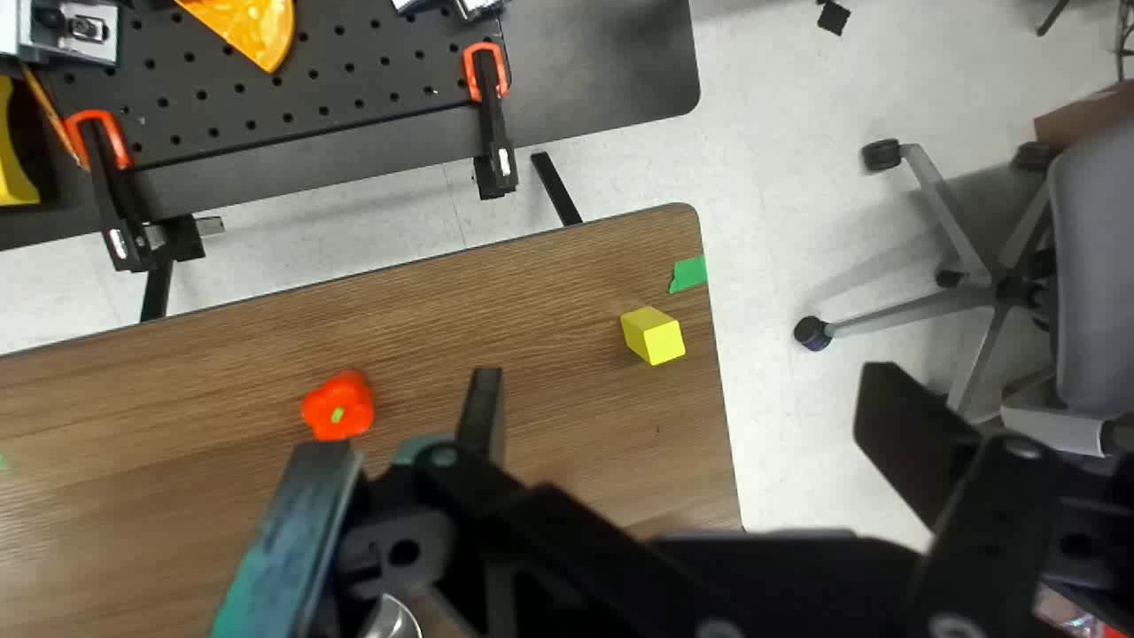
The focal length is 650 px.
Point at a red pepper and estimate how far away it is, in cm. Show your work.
Location: (338, 405)
Endpoints: (325, 382), (352, 437)
Size in pixels = sqrt((352 - 325)**2 + (437 - 382)**2) = 61 px
Actual size ~ 4.3 cm
Distance = focal length * actual size / size in pixels = 650 * 4.3 / 61 = 45.8 cm
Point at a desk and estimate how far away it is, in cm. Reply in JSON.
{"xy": [532, 319], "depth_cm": 53.5}
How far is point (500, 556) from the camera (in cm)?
9.3
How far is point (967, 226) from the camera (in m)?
1.33
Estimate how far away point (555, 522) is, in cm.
9.0
